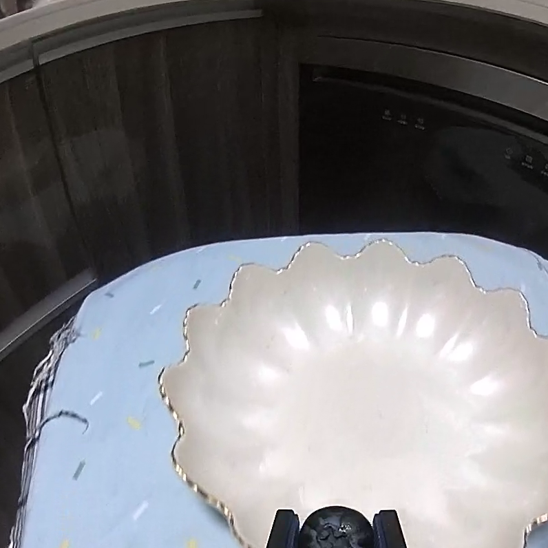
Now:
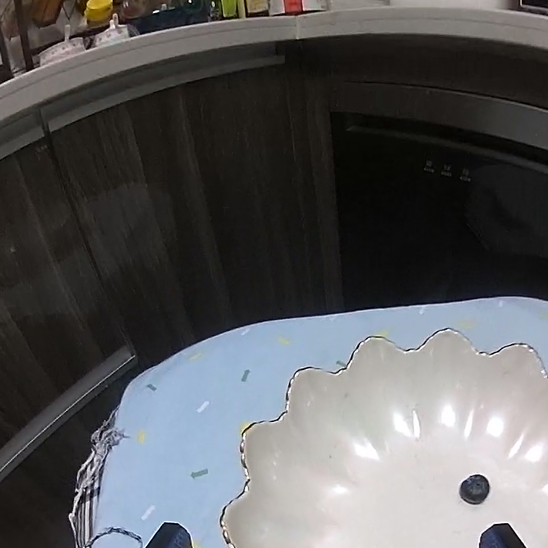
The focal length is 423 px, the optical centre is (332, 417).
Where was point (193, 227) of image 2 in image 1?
[162, 161]
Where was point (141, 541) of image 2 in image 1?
[87, 423]
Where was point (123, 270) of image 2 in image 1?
[93, 196]
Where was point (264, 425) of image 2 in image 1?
[207, 308]
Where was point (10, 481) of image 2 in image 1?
out of view
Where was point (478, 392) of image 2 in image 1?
[411, 297]
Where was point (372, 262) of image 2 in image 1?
[329, 205]
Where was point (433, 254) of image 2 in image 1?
[387, 198]
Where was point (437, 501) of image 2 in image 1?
[366, 389]
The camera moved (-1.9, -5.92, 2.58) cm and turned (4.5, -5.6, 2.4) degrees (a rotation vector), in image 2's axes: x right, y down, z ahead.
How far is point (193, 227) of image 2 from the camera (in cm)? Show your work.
Match in image 1: (162, 161)
Lens distortion: too large to triangulate
Depth: about 50.8 cm
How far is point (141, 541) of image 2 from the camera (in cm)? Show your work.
Match in image 1: (87, 423)
Lens distortion: too large to triangulate
Depth: about 29.0 cm
